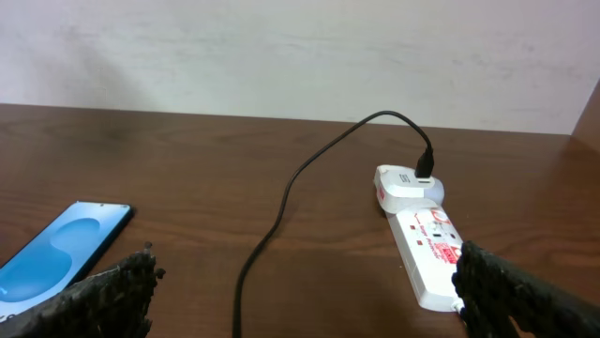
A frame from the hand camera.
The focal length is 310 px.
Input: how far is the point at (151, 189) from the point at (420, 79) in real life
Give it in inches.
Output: 19.3 in
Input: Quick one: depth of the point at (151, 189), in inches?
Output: 15.6 in
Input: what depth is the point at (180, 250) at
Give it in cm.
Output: 31.1 cm
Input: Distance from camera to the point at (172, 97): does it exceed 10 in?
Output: Yes
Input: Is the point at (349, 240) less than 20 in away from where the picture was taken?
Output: Yes
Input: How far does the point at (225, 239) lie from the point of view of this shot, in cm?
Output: 32.6 cm
